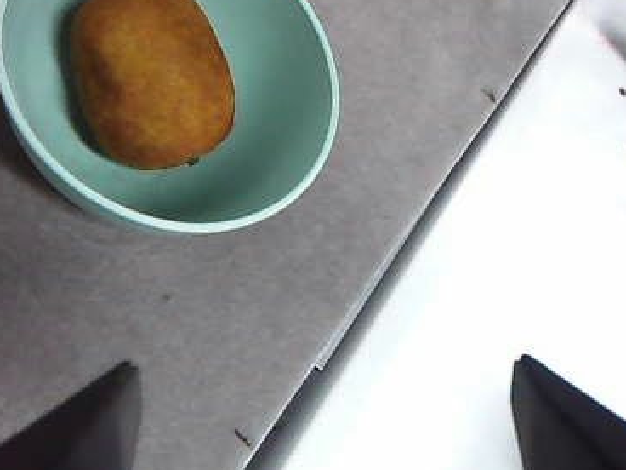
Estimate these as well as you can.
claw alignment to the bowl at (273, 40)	24 mm to the left / 20 mm up
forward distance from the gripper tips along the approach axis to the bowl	211 mm
